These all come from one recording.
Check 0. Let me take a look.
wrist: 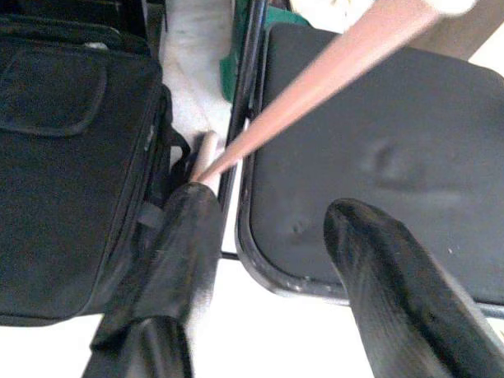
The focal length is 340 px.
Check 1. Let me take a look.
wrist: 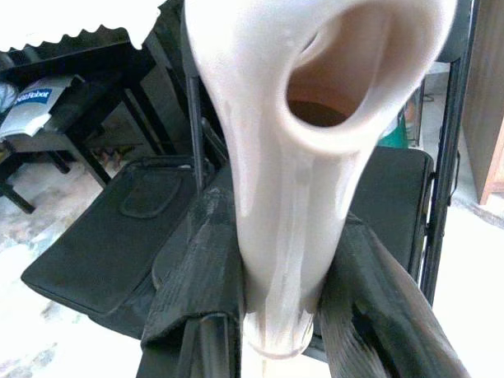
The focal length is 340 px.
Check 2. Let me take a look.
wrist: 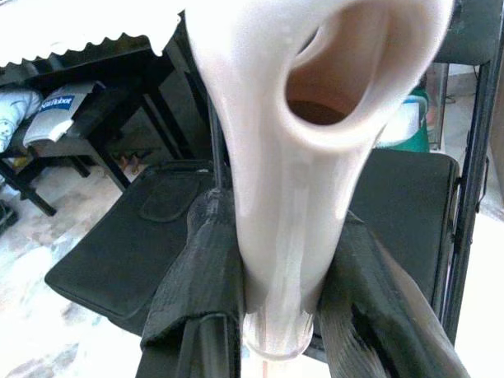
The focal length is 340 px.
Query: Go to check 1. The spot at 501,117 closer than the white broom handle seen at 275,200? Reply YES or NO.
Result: NO.
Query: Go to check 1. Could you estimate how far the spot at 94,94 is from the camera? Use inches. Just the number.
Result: 40
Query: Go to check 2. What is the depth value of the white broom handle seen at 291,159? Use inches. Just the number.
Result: 2
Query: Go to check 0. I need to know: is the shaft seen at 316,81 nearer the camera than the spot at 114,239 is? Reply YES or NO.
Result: YES.
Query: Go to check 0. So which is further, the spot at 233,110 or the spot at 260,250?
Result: spot at 233,110
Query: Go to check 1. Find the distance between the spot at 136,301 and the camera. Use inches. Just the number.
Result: 30
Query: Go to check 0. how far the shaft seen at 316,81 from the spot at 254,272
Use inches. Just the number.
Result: 8
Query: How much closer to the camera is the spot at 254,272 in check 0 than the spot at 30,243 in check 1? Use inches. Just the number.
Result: 40
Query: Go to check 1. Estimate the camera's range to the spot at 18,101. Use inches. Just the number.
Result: 39
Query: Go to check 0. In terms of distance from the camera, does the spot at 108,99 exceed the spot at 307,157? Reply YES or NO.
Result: YES.
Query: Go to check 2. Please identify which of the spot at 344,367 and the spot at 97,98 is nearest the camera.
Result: spot at 344,367
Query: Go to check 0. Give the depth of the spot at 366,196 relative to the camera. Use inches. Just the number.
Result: 14
